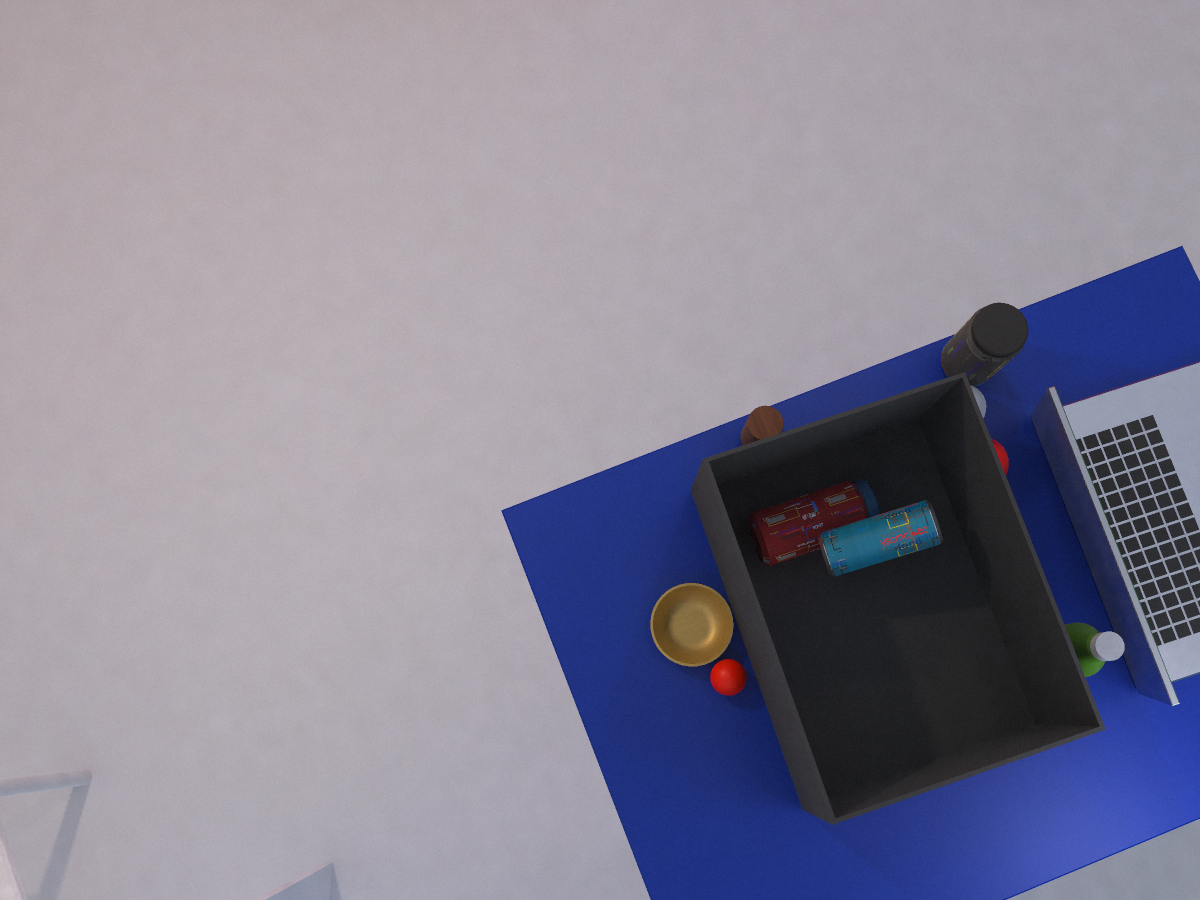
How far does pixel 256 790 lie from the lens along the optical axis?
8.163ft

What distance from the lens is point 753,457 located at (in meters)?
1.57

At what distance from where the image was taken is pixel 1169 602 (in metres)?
1.66

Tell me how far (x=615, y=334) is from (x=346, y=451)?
0.55 m

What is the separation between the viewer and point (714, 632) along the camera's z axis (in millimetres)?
1666

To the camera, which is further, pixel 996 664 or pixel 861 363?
pixel 861 363

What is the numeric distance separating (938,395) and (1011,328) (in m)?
0.11

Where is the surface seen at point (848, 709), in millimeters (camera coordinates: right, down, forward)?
(295, 308, 1652)

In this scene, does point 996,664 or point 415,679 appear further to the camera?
point 415,679

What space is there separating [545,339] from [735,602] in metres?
1.12

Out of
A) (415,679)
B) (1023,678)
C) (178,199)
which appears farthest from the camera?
(178,199)

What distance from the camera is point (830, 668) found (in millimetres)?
1661

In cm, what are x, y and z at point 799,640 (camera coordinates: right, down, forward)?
(23.9, 22.8, 166.7)

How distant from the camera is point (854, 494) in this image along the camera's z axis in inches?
64.34

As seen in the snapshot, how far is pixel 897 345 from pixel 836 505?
1.08 meters

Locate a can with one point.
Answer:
(880, 538)

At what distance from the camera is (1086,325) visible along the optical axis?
68.53 inches

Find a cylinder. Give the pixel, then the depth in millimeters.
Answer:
[761, 424], 1629 millimeters

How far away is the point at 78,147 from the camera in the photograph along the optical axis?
271.4 cm
